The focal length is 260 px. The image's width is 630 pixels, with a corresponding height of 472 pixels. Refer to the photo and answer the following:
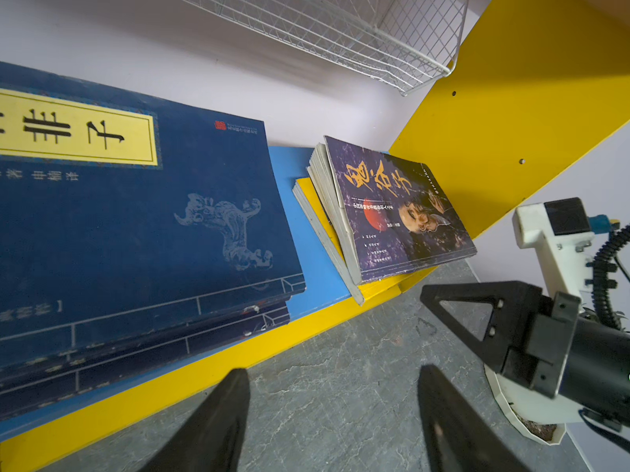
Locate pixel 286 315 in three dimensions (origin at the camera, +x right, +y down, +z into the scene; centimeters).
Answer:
(-2.1, 5.5, 19.9)

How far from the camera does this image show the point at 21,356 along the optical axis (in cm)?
11.1

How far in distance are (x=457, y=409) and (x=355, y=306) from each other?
356 mm

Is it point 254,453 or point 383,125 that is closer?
point 254,453

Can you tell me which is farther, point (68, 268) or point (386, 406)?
point (386, 406)

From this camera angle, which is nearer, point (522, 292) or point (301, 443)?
point (522, 292)

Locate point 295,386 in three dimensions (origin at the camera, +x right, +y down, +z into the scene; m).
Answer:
(-0.023, 0.172, 0.329)

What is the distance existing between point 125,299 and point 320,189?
203 millimetres

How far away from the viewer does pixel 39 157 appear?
135mm

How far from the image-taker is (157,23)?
321 millimetres

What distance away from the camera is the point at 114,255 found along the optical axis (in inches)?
5.38

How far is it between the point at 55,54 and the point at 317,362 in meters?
0.467

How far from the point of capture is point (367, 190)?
0.294m

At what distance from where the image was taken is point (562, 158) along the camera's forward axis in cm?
27.5

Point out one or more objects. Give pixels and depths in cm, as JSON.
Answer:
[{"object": "yellow book", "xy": [305, 192], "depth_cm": 29.7}]

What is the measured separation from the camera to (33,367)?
0.116 meters

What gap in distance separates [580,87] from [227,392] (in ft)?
1.296

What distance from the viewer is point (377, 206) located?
11.53 inches
